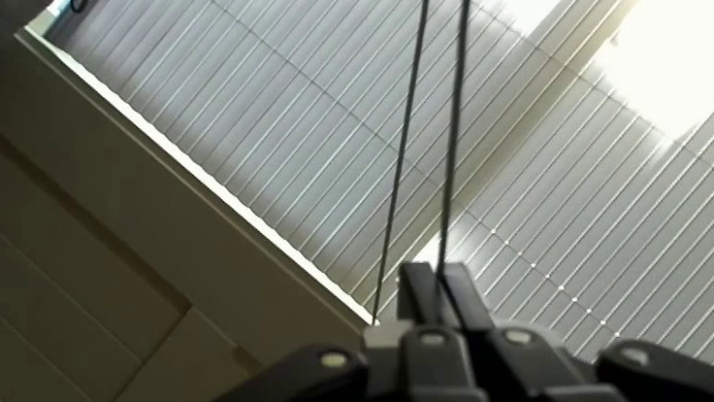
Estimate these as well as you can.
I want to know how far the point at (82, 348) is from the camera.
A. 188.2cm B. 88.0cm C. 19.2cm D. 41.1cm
B
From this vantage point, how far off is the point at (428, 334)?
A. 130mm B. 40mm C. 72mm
A
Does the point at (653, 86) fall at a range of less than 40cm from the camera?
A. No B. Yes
A
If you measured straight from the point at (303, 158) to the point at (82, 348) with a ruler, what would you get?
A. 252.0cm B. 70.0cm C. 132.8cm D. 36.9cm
D
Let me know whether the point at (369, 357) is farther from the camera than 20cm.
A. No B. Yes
A
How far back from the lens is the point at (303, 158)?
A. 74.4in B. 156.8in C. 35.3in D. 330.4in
C
